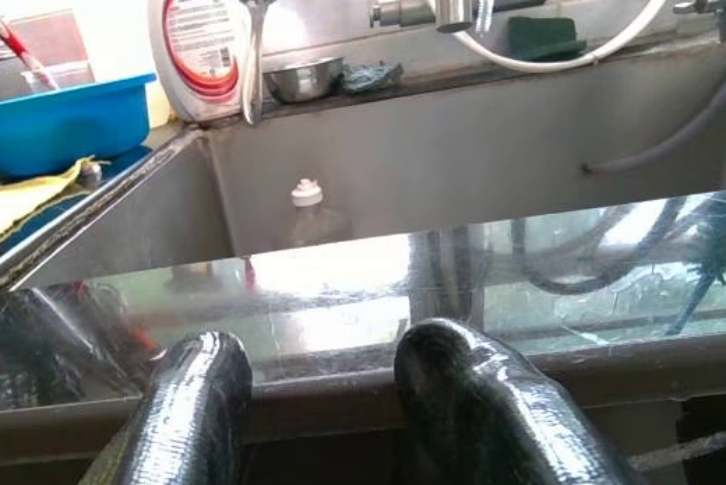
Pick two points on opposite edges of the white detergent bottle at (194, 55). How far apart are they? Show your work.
True span ≈ 8.6 cm
Edges: (154, 55), (243, 55)
Span in the image = 243 - 154 = 89 px
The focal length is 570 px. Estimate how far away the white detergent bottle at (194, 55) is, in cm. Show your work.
Distance from the camera = focal length · true span / span in the image = 570 · 8.6 / 89 = 55.1 cm
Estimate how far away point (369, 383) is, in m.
0.113
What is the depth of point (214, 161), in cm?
57.8
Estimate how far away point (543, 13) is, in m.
0.544
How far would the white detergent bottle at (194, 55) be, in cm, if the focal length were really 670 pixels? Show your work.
Distance from the camera = focal length · true span / span in the image = 670 · 8.6 / 89 = 64.7 cm
